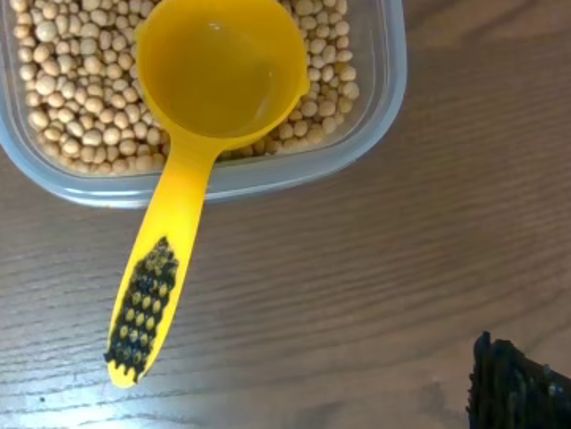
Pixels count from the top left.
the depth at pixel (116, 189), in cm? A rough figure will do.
18 cm

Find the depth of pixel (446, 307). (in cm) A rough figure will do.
30 cm

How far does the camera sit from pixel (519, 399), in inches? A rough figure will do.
3 in

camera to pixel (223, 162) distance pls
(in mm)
200 mm

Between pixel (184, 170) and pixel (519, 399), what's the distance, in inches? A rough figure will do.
5 in

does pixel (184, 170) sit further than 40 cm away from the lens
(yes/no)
no

